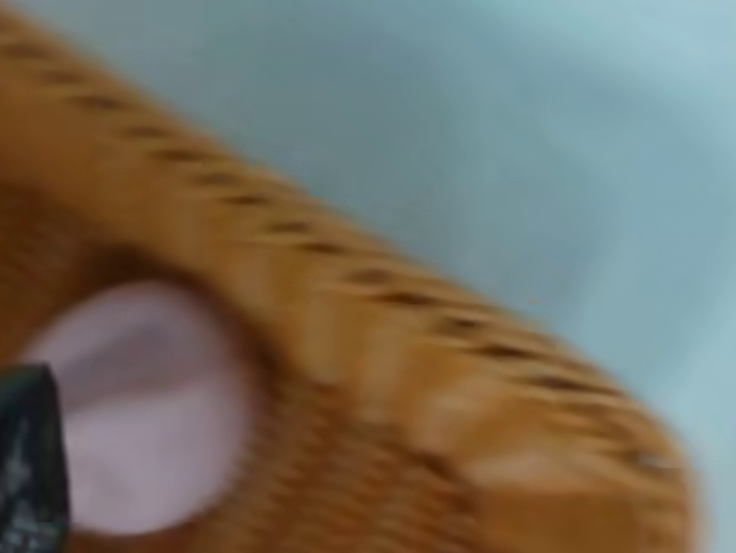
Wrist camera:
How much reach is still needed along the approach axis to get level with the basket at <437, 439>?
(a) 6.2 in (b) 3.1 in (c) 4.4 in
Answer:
(a)
